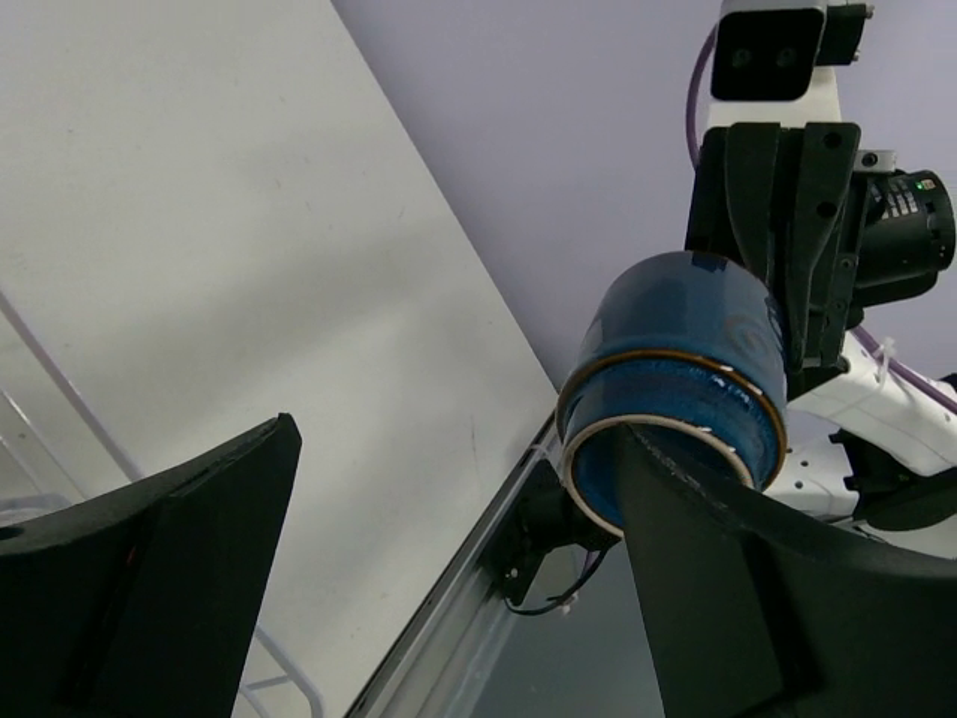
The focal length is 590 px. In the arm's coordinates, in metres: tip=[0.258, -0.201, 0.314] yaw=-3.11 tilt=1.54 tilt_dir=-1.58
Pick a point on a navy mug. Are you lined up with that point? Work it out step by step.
Navy mug: pixel (682, 350)
Spot straight below the gripper: (45, 615)
Error right in the picture ≈ 0.032 m
Error up in the picture ≈ 0.019 m
Picture right, in the arm's axes = (cos(yaw), sin(yaw)) = (cos(-3.11), sin(-3.11)) = (-1.000, -0.032)
Picture up, in the arm's axes = (-sin(yaw), cos(yaw)) = (0.032, -1.000)
Move = error right · picture right + error up · picture up = 0.032 · (-1.000, -0.032) + 0.019 · (0.032, -1.000) = (-0.031, -0.020) m
Goal = tip + move = (0.258, -0.201) + (-0.031, -0.020) = (0.227, -0.221) m
Distance to move = √((-0.031)² + (-0.020)²) = 0.037 m
Lined up (within 0.02 m)? 0.037 ≥ 0.02, so no
